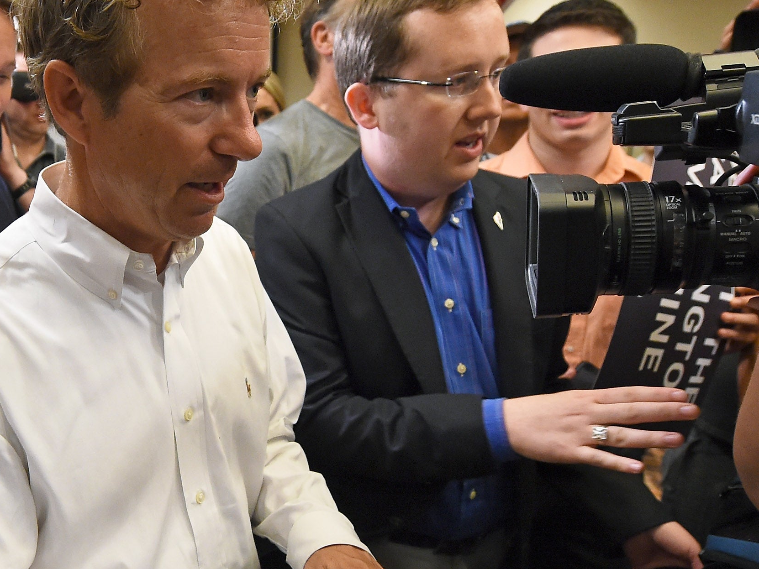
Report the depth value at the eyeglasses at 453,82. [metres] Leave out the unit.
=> 0.887
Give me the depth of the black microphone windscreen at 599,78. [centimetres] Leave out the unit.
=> 60.2
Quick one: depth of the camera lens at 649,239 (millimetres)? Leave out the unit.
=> 593
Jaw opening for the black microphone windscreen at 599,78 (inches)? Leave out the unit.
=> 1.7
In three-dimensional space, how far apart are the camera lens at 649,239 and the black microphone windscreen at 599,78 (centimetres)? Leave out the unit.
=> 11.6
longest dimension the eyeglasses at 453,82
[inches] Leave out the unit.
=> 5.0
